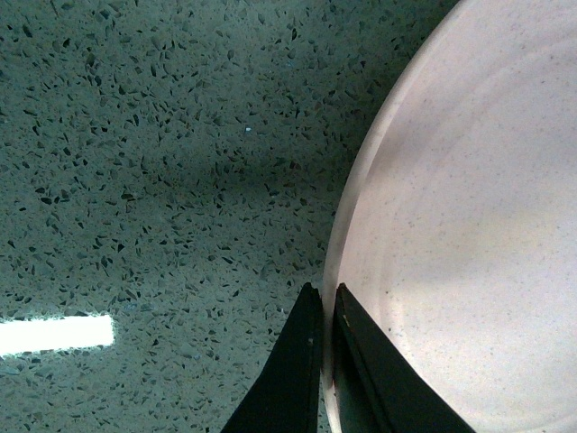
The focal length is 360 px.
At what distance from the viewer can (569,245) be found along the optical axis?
0.449 feet

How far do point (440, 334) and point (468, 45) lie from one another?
0.098 m

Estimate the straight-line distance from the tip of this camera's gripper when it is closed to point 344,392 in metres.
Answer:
0.030

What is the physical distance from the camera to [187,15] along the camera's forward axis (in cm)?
10.1

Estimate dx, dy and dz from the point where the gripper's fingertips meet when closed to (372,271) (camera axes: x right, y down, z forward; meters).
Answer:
(0.019, -0.005, 0.019)

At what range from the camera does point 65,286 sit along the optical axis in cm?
11.2

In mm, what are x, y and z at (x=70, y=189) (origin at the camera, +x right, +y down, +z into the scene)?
(-64, -9, 106)

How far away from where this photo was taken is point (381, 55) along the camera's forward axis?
0.374 feet

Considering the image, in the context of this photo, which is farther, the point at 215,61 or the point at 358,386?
the point at 215,61

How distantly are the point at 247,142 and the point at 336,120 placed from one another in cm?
3.0

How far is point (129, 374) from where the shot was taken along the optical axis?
122mm

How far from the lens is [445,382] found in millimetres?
139

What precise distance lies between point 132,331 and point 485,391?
138 mm

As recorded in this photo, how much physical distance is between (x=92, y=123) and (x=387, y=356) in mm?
99

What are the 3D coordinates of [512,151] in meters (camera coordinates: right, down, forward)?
(0.078, -0.024, 0.123)

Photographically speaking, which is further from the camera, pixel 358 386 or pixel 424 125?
pixel 424 125

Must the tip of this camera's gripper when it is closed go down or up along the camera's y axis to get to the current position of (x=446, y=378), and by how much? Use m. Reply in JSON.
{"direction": "down", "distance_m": 0.039}

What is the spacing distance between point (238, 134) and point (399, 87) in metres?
0.049

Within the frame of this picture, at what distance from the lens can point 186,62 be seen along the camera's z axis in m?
0.104

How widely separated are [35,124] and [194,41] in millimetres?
50

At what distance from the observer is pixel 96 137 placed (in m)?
0.104

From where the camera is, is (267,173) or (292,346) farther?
(267,173)

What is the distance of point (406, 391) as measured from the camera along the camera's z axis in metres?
0.063

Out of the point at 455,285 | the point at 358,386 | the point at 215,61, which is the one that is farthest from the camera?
the point at 455,285

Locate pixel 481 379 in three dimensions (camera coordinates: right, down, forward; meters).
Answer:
(0.078, 0.063, 0.143)

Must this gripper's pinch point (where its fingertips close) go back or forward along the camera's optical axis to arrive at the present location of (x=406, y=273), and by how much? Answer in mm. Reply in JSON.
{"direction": "forward", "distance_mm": 23}

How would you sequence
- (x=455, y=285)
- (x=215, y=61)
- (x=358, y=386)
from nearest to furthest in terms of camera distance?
(x=358, y=386), (x=215, y=61), (x=455, y=285)
